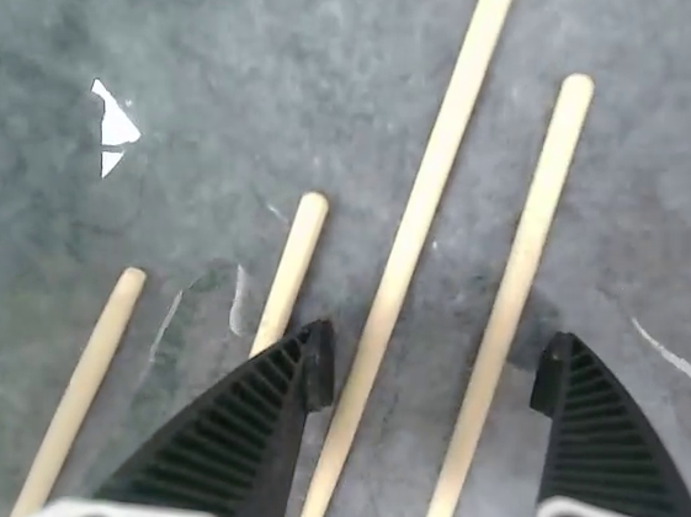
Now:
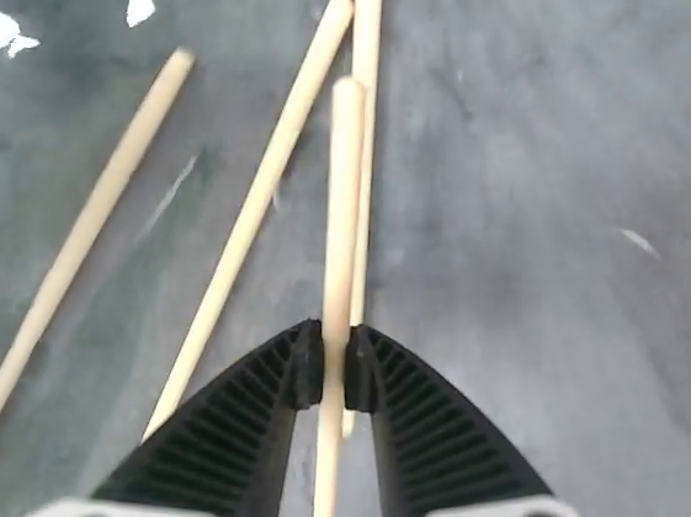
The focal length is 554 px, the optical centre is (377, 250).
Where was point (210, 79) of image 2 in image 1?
[161, 289]
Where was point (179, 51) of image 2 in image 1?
[124, 267]
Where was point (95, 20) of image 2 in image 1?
[30, 248]
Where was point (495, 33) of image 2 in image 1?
[466, 199]
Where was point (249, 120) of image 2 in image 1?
[210, 324]
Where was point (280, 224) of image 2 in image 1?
hidden
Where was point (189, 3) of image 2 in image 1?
[129, 217]
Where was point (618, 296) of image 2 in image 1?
hidden
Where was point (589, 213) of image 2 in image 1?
hidden
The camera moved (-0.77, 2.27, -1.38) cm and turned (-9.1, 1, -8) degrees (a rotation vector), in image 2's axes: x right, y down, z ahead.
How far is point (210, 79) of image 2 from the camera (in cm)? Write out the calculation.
In image 1: (161, 289)
Lens distortion: small
With the camera's turn undone = (161, 289) rotated by (9.1, -1, 8) degrees = (151, 169)
Disparity in y = 169 - 79 = 90 px
Pixels from centre = 169 - 250 = -81 px
Depth = (focal length * move down - pixels from centre * move ahead) / disparity = (554 * 2.27 - (-81) * (-1.38)) / 90 = (1257.58 - 111.78) / 90 = 1145.8 / 90 = 12.7 cm
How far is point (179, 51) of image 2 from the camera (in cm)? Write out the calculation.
In image 1: (124, 267)
Lens distortion: small
With the camera's turn undone = (124, 267) rotated by (9.1, -1, 8) degrees = (115, 142)
Disparity in y = 142 - 51 = 91 px
Pixels from centre = 142 - 250 = -108 px
Depth = (focal length * move down - pixels from centre * move ahead) / disparity = (554 * 2.27 - (-108) * (-1.38)) / 91 = (1257.58 - 149.04) / 91 = 1108.54 / 91 = 12.2 cm
